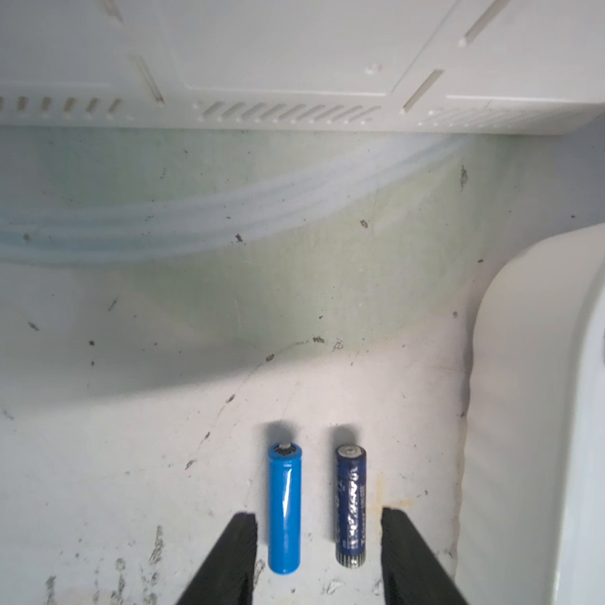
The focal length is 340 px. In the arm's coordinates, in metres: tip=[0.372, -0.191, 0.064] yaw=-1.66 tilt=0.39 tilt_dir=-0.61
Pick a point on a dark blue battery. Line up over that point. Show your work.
Dark blue battery: at (350, 455)
Where the gripper would land: (296, 430)
Offset right in the image ≈ 0.021 m
Offset up in the image ≈ -0.008 m
Image right, in the arm's axes = (cos(yaw), sin(yaw)) = (cos(-1.66), sin(-1.66)) = (-0.089, -0.996)
Image up, in the arm's axes = (-sin(yaw), cos(yaw)) = (0.996, -0.089)
Move = offset right * image right + offset up * image up = 0.021 * (-0.089, -0.996) + (-0.008) * (0.996, -0.089) = (-0.010, -0.020) m
New position = tip + move = (0.372, -0.191) + (-0.010, -0.020) = (0.362, -0.211) m
Length of the move = sqrt((-0.010)^2 + (-0.020)^2) = 0.022 m
Already lined up (within 0.02 m)? 0.022 >= 0.02, so no
